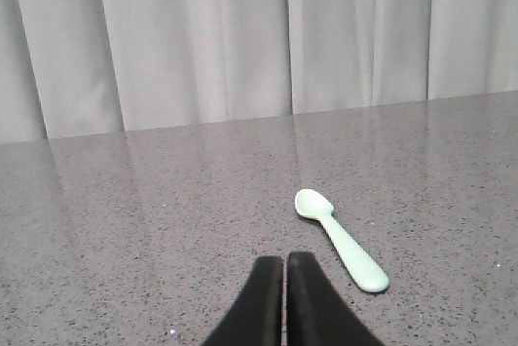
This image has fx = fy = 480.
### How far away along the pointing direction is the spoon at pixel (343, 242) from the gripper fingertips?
8.8 inches.

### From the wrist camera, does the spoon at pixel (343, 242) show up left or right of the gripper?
Right.

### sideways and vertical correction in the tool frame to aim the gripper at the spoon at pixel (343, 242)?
2.1 inches to the right and 4.8 inches down.

